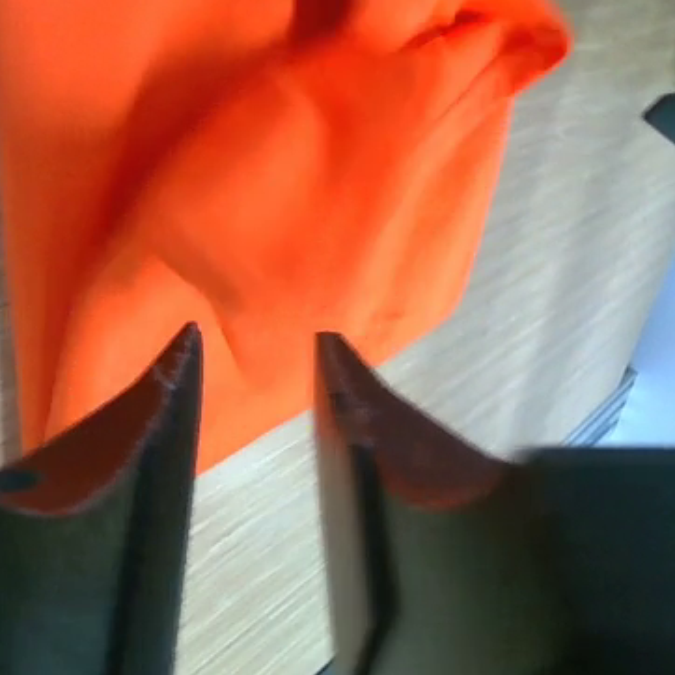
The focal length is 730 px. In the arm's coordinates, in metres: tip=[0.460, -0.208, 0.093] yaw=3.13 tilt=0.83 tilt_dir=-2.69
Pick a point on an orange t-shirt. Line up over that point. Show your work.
Orange t-shirt: pixel (269, 21)
Where the gripper would land: (83, 227)
Offset right in the picture ~ 0.065 m
Offset up in the picture ~ 0.042 m
Picture right, in the arm's axes = (cos(yaw), sin(yaw)) = (cos(3.13), sin(3.13)) = (-1.000, 0.012)
Picture up, in the arm's axes = (-sin(yaw), cos(yaw)) = (-0.012, -1.000)
Move = offset right * picture right + offset up * picture up = 0.065 * (-1.000, 0.012) + 0.042 * (-0.012, -1.000) = (-0.066, -0.041) m
New position = tip + move = (0.460, -0.208) + (-0.066, -0.041) = (0.394, -0.249) m
Distance to move = sqrt((-0.066)**2 + (-0.041)**2) = 0.078 m
Lined up already (within 0.02 m)? 0.078 >= 0.02, so no
